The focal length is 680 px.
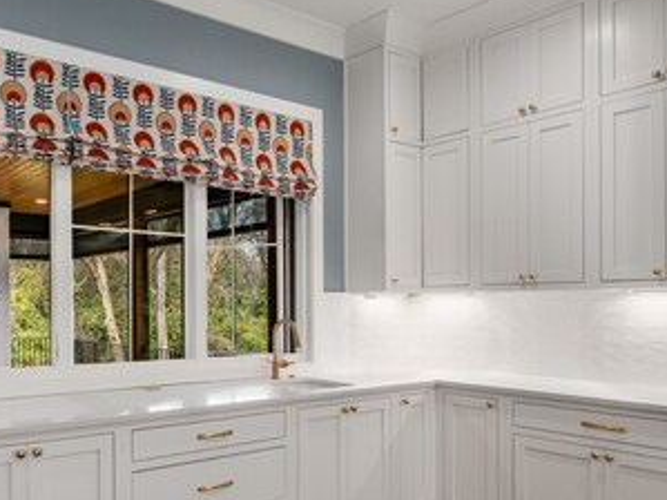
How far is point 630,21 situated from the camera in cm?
362

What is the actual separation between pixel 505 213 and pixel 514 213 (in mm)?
52

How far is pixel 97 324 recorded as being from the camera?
10.3ft

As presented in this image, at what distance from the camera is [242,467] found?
2887mm

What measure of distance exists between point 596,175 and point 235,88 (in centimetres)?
187

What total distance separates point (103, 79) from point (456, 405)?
2481mm

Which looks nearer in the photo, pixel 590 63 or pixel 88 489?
pixel 88 489

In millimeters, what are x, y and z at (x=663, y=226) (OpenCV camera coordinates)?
(1438, -88, 3417)

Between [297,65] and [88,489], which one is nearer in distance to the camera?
[88,489]

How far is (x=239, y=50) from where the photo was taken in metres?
3.80

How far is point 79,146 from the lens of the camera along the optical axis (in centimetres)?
298

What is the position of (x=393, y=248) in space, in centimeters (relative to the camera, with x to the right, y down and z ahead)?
(33, 0, 420)

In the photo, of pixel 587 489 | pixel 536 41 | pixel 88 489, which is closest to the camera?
pixel 88 489

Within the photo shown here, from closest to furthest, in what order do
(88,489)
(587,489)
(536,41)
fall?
(88,489) < (587,489) < (536,41)

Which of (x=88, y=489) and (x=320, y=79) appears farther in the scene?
(x=320, y=79)

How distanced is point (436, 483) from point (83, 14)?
9.93ft

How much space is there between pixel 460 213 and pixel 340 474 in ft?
5.64

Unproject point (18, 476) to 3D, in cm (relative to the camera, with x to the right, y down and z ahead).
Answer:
(-108, 78, 215)

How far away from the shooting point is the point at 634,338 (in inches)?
152

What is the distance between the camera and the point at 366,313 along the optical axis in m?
4.41

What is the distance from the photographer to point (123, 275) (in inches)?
130

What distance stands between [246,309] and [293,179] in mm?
792

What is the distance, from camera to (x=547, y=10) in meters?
3.91
